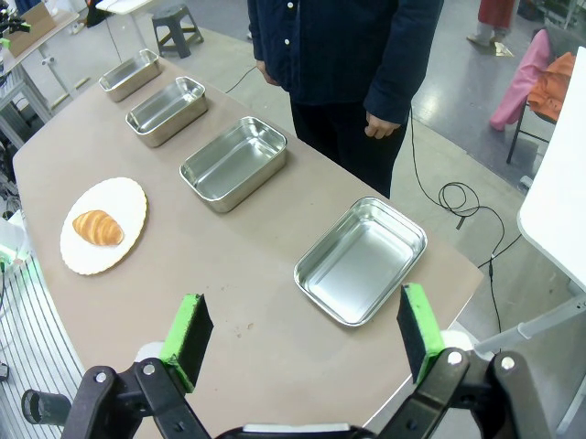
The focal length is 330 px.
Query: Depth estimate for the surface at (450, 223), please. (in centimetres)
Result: About 147.4 cm
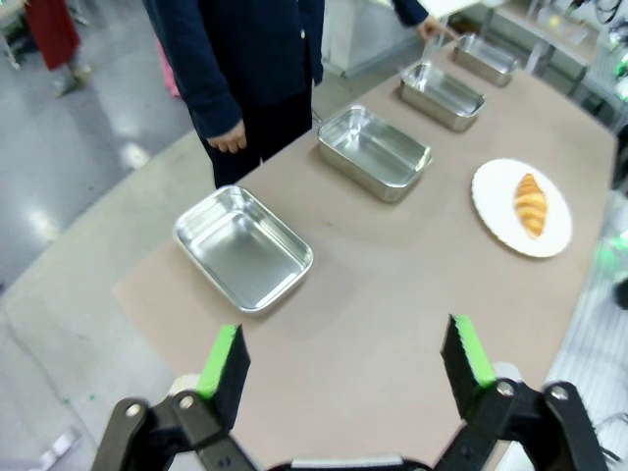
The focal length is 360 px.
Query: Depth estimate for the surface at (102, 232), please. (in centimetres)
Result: About 152.5 cm
